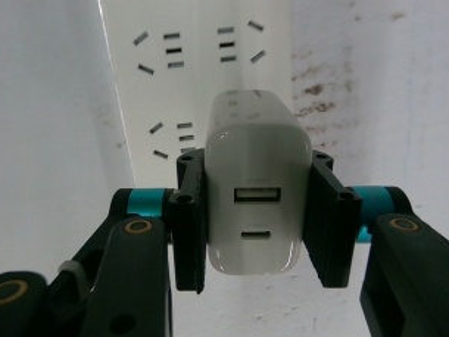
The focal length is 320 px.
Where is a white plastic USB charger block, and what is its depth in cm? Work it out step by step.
Location: (255, 180)
Edge pixels: (206, 182), (308, 182)
Span in the image = 308 - 206 = 102 px
Real span: about 3.1 cm
Depth = focal length * real span / span in the image = 320 * 3.1 / 102 = 9.7 cm
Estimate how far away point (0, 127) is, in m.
0.182
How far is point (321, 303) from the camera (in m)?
0.239
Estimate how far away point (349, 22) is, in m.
0.180
